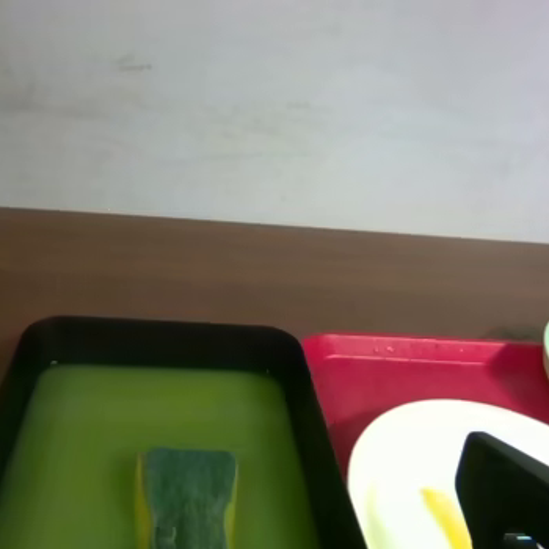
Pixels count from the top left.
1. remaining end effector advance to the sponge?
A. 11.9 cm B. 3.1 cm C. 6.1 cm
A. 11.9 cm
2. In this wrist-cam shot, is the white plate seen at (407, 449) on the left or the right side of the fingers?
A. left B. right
B. right
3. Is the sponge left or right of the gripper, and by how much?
Left: 1.2 cm.
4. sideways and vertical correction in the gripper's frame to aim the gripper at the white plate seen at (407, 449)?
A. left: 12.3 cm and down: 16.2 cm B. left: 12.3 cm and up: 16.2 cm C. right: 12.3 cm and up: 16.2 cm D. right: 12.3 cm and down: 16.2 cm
D. right: 12.3 cm and down: 16.2 cm
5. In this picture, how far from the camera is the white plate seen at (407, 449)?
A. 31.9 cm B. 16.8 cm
A. 31.9 cm
